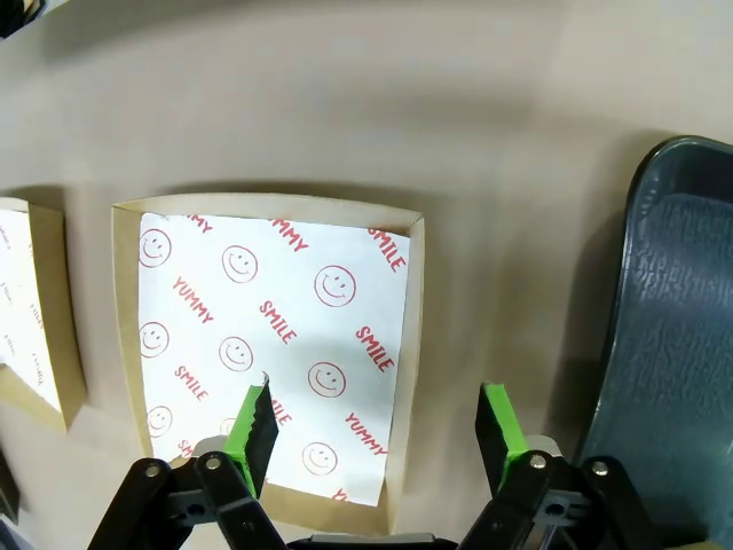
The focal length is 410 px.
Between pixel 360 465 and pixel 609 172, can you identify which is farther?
pixel 360 465

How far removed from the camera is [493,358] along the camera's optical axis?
6.50 inches

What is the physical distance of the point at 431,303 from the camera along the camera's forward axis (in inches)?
6.52

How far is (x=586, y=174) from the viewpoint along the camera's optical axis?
0.142 m

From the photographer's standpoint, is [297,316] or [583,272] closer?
[583,272]

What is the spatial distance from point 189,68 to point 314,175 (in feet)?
0.277

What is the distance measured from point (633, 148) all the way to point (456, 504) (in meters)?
0.182

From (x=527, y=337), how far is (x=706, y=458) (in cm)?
12.7

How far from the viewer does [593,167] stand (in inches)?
5.53

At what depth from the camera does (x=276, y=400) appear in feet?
0.622

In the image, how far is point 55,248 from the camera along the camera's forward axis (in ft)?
0.630

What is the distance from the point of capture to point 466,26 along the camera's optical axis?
0.139m

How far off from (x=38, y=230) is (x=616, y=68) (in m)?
0.288

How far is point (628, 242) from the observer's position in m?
0.116

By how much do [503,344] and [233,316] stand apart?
0.393ft

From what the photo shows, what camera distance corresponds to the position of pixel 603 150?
0.453 ft

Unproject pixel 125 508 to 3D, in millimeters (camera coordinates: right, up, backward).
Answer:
(-54, -51, -73)

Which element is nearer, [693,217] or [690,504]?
[693,217]

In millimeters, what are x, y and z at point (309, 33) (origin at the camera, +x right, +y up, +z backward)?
(-24, 105, -151)

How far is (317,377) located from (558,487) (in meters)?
0.119

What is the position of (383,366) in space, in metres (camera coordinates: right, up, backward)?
(0.007, -0.035, -0.173)
